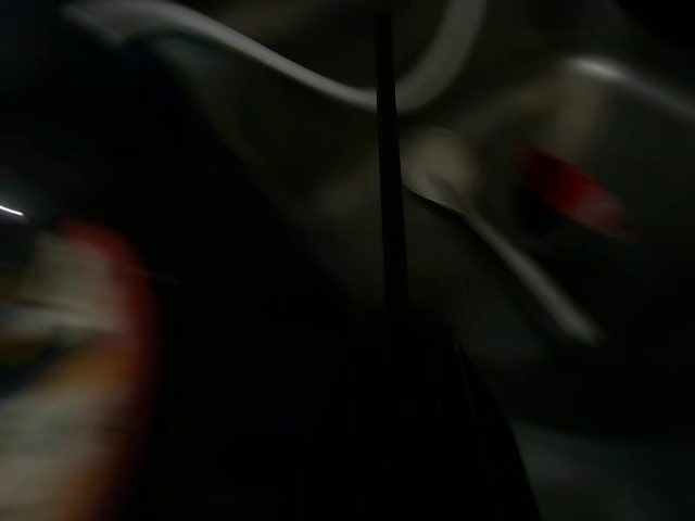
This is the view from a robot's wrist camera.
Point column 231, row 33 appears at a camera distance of 12in.
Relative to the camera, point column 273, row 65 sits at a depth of 12in.
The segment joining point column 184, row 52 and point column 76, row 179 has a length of 5in.
